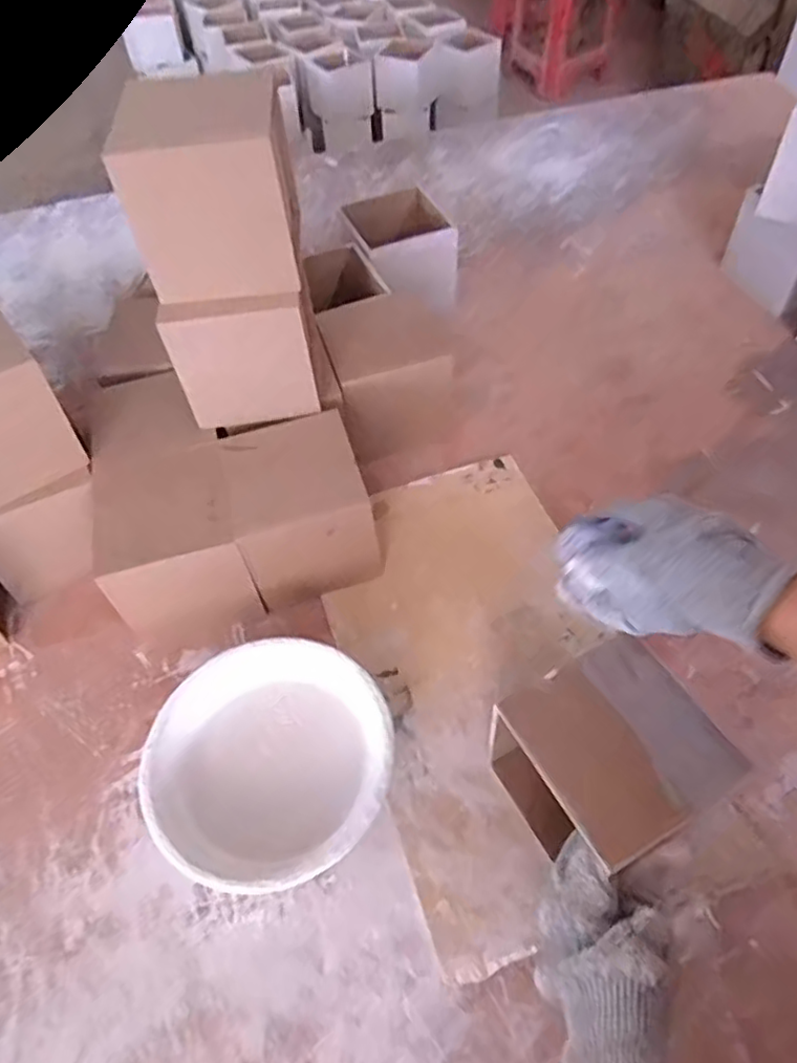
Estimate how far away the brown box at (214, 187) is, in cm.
48.3
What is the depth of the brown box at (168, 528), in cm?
57.5
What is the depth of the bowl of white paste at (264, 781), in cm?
48.4
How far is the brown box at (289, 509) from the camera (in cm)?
58.1
